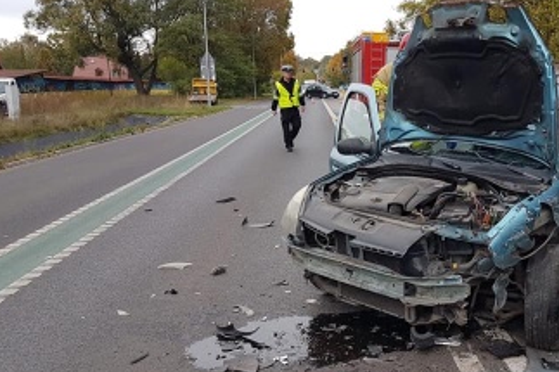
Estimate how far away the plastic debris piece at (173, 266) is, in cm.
621.1
